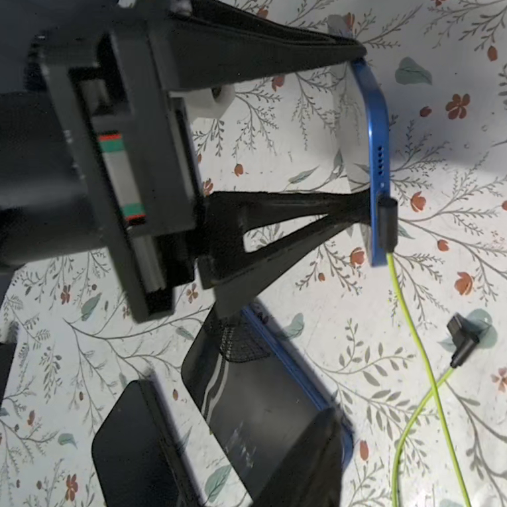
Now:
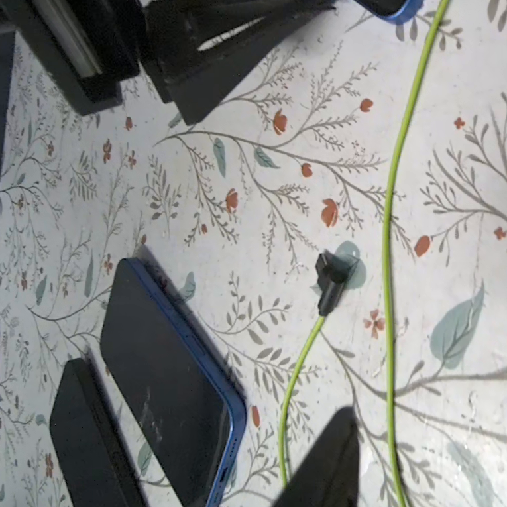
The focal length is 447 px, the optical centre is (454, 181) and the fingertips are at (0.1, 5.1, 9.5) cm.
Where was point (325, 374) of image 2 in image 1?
[447, 418]
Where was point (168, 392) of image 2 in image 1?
[266, 420]
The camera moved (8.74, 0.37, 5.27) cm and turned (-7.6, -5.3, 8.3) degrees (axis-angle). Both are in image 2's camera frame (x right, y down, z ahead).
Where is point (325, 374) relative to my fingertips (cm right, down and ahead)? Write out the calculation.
Same point in image 1: (447, 418)
Lens distortion: small
Without the rotation = (447, 418) rotated by (7.6, 5.3, -8.3) degrees = (516, 344)
Parallax in x = 516 − 325 = 191 px
Pixels from centre = 516 − 454 = 62 px
Depth = (focal length × move right − pixels from centre × move ahead) ÷ parallax = (447 × 8.74 − 62 × 5.27) ÷ 191 = (3906.78 − 326.74) ÷ 191 = 3580.04 ÷ 191 = 18.7 cm
Right of the camera ≈ -5.4 cm
Down from the camera ≈ 7.5 cm
Offset = (right, down, depth) − fingertips = (-5.4, 7.5, 18.7) − (0.1, 5.1, 9.5) = (-5.5, 2.4, 9.2) cm
If I closed now, would that point be between the fingertips? no
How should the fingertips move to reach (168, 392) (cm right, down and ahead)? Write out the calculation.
Same point in image 1: (266, 420)
Lens distortion: small
Without the rotation = (266, 420) rotated by (7.6, 5.3, -8.3) degrees = (351, 362)
Parallax in x = 351 − 168 = 183 px
Pixels from centre = 351 − 454 = -103 px
Depth = (focal length × move right − pixels from centre × move ahead) ÷ parallax = (447 × 8.74 − (-103) × 5.27) ÷ 183 = (3906.78 − (-542.81)) ÷ 183 = 4449.59 ÷ 183 = 24.3 cm
Right of the camera ≈ -15.6 cm
Down from the camera ≈ 10.7 cm
Offset = (right, down, depth) − fingertips = (-15.6, 10.7, 24.3) − (0.1, 5.1, 9.5) = (-15.7, 5.6, 14.8) cm
If I closed now, would that point be between the fingertips? no
